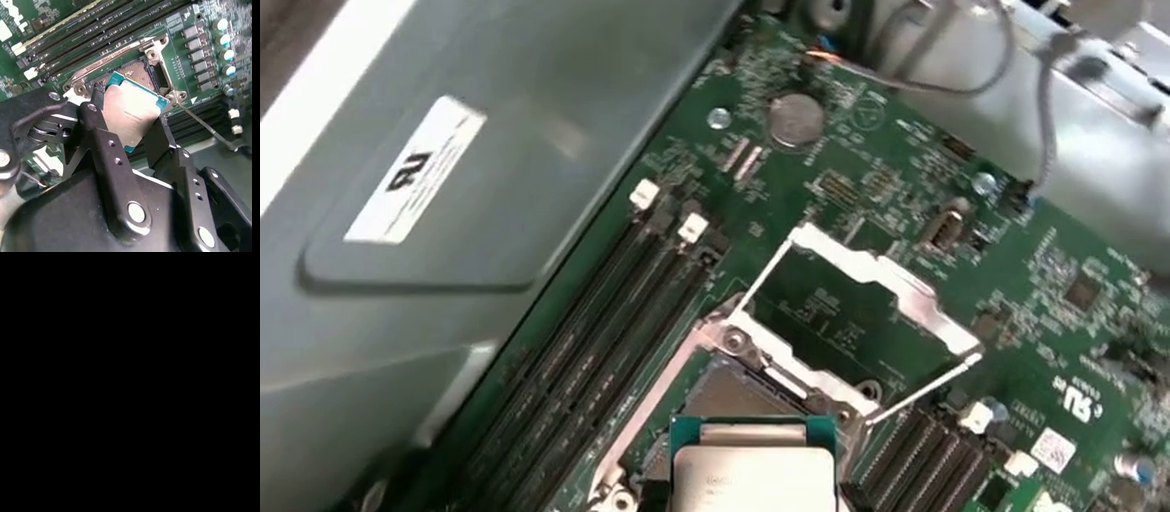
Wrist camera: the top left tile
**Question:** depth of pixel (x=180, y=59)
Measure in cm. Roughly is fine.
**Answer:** ~19 centimetres

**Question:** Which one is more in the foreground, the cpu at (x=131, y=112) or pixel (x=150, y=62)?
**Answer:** the cpu at (x=131, y=112)

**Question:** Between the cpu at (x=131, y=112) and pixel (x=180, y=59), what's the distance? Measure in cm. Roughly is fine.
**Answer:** ~8 centimetres

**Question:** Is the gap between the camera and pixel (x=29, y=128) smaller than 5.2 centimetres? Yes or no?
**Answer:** no

